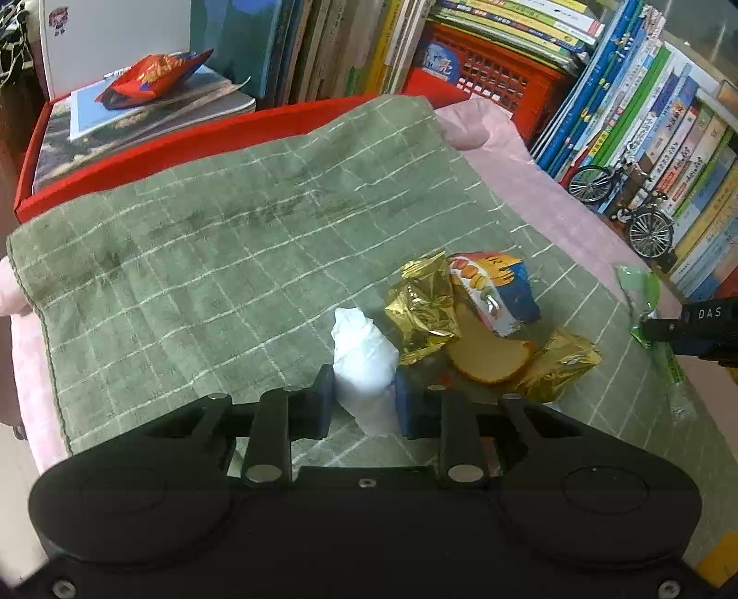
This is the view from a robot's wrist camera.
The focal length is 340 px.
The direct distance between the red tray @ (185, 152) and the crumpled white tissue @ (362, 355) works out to 205 millimetres.
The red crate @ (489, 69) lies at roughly 380 millimetres from the camera.
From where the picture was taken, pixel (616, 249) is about 335 millimetres away.
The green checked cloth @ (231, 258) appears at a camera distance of 206 millimetres.
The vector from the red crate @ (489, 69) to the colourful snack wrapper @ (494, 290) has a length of 367 millimetres.
